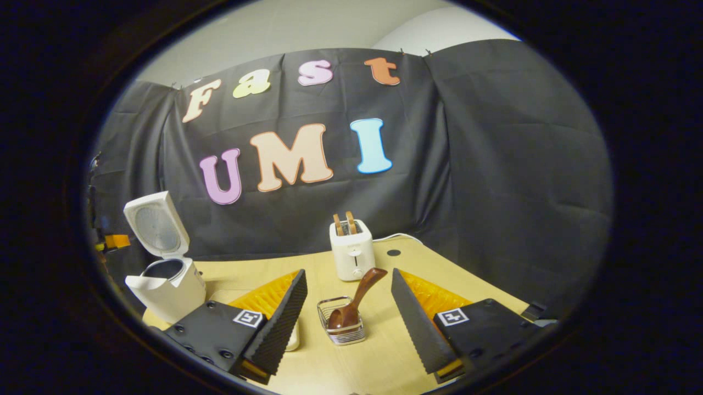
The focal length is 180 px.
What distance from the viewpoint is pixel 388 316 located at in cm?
35.2

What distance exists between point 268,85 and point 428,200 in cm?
119.0

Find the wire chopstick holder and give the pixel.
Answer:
(347, 339)

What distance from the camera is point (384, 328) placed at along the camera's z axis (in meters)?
0.308

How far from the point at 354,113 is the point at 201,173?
936 mm

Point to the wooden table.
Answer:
(384, 356)

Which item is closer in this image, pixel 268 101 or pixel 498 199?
pixel 498 199

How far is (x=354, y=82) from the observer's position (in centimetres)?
79.0

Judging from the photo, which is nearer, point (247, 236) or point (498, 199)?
point (498, 199)

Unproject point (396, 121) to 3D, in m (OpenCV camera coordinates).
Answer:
(0.252, -0.503, 0.857)

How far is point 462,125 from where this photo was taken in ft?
2.442

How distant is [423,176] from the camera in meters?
0.903

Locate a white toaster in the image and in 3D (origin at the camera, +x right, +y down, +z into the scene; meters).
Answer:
[352, 253], at (0.006, 0.171, 0.498)

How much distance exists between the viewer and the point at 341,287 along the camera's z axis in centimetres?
50.6

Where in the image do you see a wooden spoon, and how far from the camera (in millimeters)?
(357, 299), 277 millimeters

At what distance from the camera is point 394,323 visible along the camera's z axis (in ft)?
1.052

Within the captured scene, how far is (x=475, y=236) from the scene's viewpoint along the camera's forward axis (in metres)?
0.791

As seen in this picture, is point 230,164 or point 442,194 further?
point 442,194

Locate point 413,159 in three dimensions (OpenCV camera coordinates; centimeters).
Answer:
(33.2, -25.3, 87.0)

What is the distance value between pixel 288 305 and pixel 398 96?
1112mm

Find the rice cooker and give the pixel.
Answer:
(167, 285)

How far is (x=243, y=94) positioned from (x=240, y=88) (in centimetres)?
7.0
